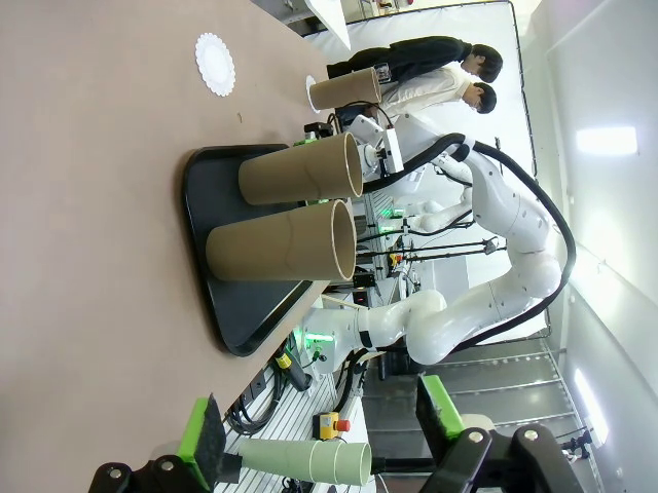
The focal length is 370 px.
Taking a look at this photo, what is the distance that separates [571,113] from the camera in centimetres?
338.6

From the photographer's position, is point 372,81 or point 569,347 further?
point 569,347

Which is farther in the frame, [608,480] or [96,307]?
[608,480]

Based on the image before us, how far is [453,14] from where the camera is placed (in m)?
2.668

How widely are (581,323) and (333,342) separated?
4106 mm

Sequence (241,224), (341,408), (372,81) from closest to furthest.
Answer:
1. (241,224)
2. (372,81)
3. (341,408)

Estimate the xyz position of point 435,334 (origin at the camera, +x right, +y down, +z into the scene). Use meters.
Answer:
(0.278, 0.195, 0.872)

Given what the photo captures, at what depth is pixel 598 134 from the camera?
294.8cm

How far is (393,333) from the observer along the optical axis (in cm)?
92.5

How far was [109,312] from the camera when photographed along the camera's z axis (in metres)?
0.278

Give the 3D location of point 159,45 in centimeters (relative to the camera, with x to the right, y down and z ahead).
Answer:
(-17.9, -23.1, 34.1)

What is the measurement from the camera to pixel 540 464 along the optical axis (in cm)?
7.7

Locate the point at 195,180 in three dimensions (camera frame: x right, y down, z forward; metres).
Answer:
(-0.145, -0.085, 0.406)

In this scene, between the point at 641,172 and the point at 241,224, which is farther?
the point at 641,172

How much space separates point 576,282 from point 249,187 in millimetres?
4527

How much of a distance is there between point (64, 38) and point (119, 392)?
30.8 cm

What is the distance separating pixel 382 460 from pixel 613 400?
3.834m

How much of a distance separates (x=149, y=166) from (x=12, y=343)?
8.41 inches

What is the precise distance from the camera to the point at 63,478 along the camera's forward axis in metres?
0.197

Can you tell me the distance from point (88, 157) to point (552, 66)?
493.2cm

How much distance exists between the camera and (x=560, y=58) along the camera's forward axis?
128.65 inches

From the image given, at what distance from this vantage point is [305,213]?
0.382 m

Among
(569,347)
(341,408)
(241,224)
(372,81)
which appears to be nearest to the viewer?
(241,224)
